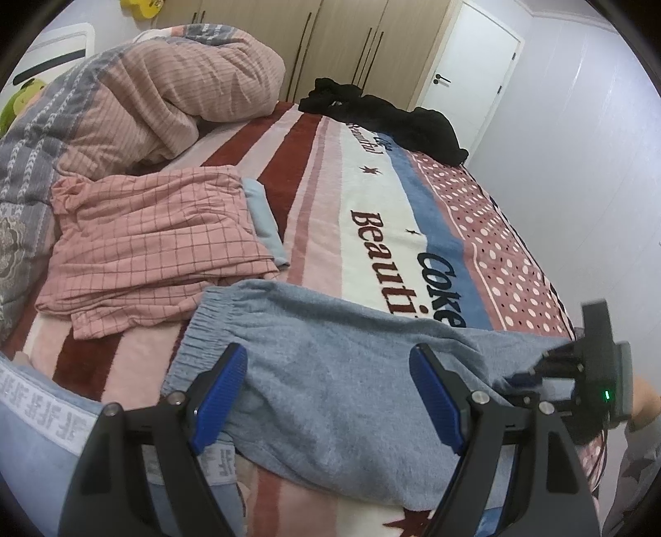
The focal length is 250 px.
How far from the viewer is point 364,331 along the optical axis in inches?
9.02

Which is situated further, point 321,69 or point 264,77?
point 321,69

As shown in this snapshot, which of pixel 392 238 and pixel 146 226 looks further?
pixel 392 238

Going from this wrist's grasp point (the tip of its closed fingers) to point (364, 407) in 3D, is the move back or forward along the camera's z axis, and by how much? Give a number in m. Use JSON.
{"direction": "forward", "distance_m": 0.046}

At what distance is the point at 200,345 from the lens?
0.516 ft

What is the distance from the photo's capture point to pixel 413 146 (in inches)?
30.50

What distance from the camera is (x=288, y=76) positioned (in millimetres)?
1339

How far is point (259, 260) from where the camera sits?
0.790 feet

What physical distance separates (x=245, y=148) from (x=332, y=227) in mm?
316

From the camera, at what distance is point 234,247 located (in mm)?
227

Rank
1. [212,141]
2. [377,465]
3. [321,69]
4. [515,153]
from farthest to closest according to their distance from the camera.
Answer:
[515,153]
[321,69]
[212,141]
[377,465]

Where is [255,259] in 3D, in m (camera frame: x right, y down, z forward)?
(-0.070, -0.018, 0.238)

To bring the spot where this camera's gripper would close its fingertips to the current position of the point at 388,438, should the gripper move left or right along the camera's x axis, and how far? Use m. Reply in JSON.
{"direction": "right", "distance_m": 0.045}

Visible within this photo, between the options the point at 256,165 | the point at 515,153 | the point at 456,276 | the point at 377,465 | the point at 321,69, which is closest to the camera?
the point at 377,465

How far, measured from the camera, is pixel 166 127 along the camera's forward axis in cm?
33.6

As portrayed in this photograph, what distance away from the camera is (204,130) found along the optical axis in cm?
53.5

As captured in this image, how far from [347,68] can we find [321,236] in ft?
5.642

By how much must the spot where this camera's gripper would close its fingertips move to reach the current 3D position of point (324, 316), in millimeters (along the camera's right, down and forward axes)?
(-3, -1, 93)

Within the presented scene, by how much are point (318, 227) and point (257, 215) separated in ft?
0.305

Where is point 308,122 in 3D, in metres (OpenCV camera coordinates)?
(-0.065, -0.511, 0.717)

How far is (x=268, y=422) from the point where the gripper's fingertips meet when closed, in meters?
0.077

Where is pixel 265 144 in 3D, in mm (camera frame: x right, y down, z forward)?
(-146, -313, 521)

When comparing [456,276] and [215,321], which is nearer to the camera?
[215,321]

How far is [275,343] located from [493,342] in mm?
270

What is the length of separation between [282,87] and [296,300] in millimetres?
1844

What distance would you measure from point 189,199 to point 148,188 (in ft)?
0.211

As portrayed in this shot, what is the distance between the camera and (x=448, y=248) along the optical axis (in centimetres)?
38.1
